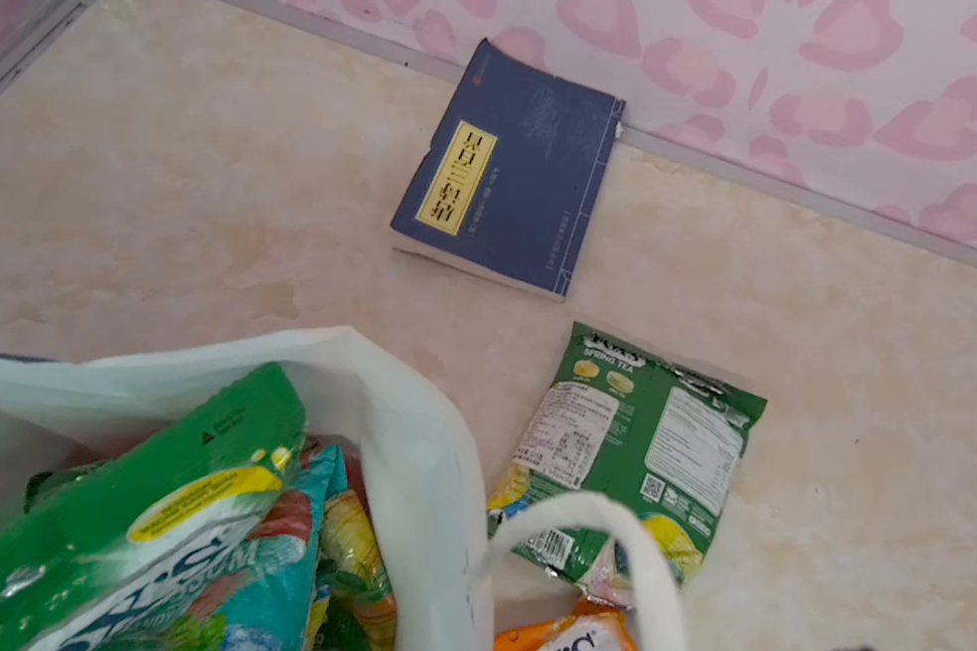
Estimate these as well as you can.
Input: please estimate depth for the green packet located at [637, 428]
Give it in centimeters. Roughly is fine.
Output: 40 centimeters
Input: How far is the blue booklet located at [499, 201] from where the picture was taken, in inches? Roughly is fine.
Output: 19 inches
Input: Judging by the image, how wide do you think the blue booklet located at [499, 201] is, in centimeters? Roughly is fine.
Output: 13 centimeters
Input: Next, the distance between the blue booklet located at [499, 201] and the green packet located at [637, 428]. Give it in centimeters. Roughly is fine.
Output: 19 centimeters
